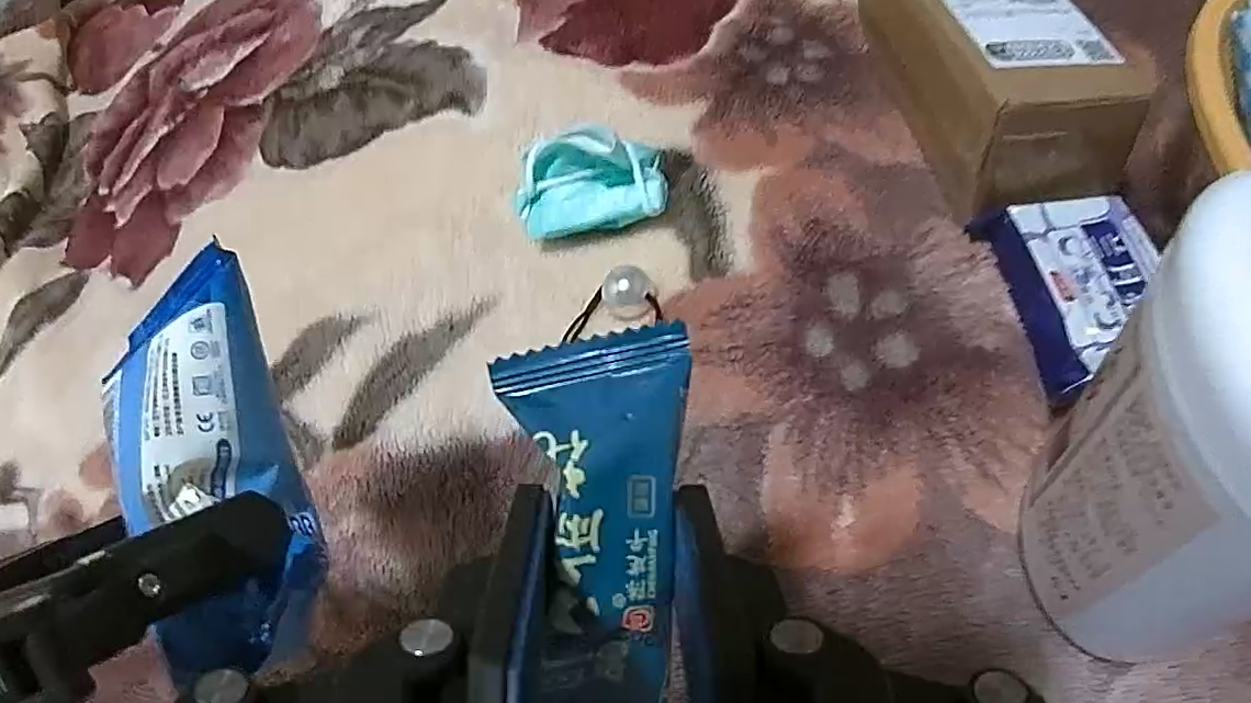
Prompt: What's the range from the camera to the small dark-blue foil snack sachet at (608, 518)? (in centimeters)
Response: 10.7 cm.

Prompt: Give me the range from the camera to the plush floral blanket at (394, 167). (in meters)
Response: 0.426 m.

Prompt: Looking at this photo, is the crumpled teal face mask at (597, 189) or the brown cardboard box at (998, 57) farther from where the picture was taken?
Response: The crumpled teal face mask.

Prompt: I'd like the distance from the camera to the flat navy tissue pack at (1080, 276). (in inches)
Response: 8.9 in.

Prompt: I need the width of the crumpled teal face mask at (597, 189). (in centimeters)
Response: 7.3 cm.

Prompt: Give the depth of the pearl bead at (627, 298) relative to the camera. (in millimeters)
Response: 300 mm.

